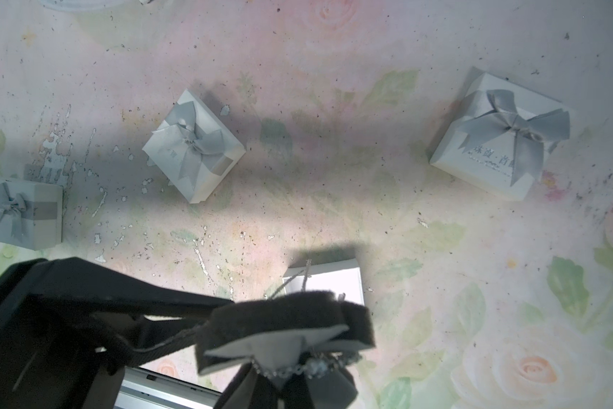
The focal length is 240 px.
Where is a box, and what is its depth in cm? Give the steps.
Location: (196, 150)
Endpoints: (165, 174), (220, 121)
Span in pixels = √((220 − 165)² + (174 − 121)²) = 76 px
Real span ≈ 7.5 cm
Distance = focal length × real span ÷ span in pixels = 240 × 7.5 ÷ 76 = 23.7 cm
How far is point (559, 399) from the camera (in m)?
0.22
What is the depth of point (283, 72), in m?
0.25
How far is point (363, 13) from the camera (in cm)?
23.2
